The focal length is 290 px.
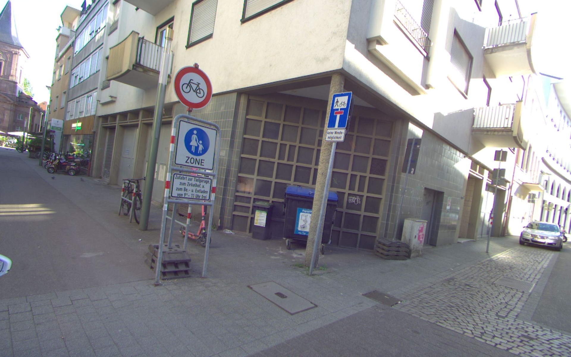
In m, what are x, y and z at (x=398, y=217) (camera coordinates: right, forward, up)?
(2.87, 7.52, -0.77)

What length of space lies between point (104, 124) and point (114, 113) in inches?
124

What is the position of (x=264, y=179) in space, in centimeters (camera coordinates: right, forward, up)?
(-59, 790, 19)

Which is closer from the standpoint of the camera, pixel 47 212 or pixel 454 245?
pixel 47 212

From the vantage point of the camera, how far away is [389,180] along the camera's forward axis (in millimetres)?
7871

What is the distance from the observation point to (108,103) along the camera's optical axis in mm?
16583

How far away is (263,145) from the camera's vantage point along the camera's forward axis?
26.0 ft

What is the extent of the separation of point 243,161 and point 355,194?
10.3 feet

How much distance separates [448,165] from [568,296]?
199 inches

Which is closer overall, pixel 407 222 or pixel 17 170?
pixel 407 222

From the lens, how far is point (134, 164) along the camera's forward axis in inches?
514

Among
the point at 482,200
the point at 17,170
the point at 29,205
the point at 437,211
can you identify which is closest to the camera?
the point at 29,205

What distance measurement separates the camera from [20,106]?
221ft

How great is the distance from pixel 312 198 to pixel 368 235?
7.10ft

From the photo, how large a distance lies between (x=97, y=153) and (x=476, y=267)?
20099 mm

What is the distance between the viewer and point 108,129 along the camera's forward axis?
18326 millimetres

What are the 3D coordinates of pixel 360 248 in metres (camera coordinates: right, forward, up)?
(2.00, 7.93, -1.61)

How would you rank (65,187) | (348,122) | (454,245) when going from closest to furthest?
(348,122)
(454,245)
(65,187)

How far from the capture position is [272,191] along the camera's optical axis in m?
7.90

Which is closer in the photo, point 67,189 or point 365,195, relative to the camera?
point 365,195

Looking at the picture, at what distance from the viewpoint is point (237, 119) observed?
7.89 metres

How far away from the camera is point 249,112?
7914 mm

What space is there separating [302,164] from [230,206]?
222cm
